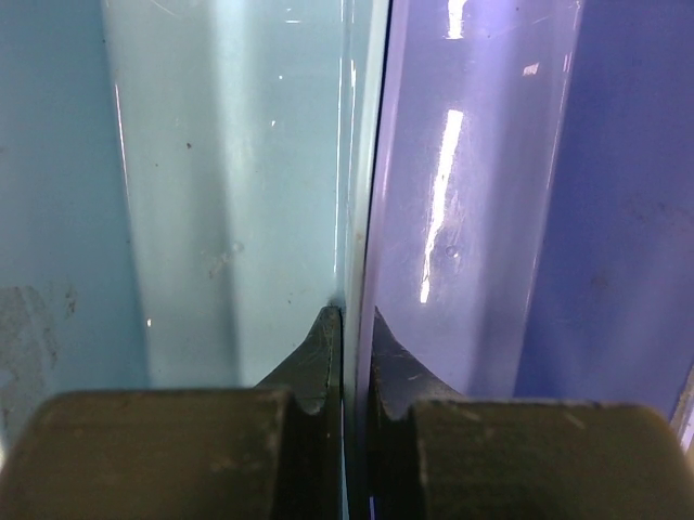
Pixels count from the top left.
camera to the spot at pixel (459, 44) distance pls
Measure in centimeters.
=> 14.6cm
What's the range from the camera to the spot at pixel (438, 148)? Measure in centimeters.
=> 15.7cm
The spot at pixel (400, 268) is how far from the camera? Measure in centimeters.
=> 17.1cm
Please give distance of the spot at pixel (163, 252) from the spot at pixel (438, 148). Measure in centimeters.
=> 11.2cm
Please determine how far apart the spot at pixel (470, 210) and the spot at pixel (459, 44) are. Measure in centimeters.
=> 6.0cm
